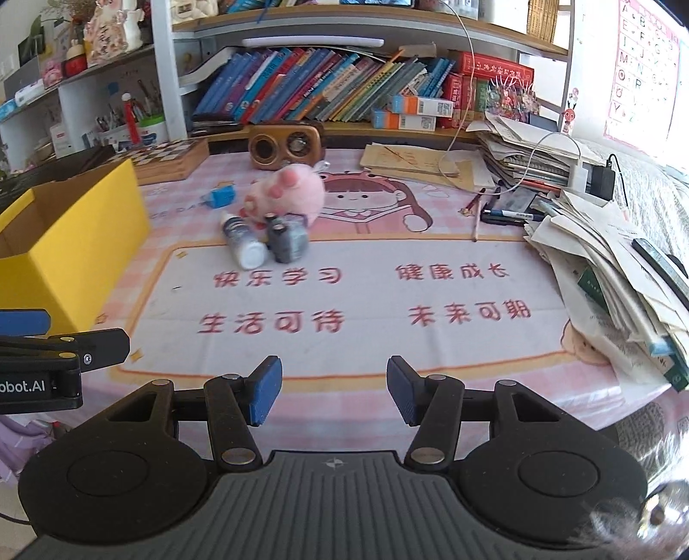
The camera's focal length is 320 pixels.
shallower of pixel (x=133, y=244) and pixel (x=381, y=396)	Pixel (x=381, y=396)
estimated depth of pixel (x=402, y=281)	334 mm
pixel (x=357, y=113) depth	691 mm
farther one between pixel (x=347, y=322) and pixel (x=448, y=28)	Pixel (x=448, y=28)
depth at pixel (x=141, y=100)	758 mm
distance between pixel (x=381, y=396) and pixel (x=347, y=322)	82 mm
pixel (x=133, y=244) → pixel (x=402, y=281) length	348 mm
